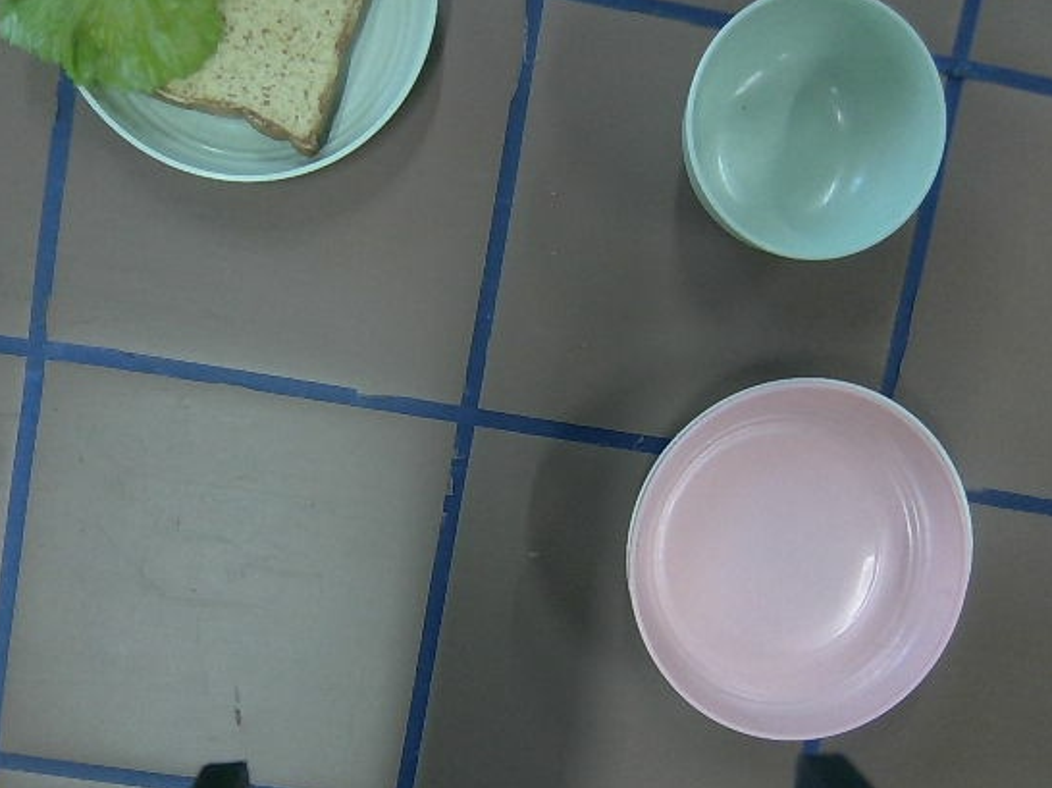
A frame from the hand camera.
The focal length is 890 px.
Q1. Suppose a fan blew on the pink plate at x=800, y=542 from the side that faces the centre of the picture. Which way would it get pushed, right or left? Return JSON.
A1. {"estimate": "right"}

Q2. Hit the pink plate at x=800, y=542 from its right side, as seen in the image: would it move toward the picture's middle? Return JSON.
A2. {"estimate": "yes"}

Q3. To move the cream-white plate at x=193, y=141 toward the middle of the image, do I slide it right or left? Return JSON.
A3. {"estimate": "right"}

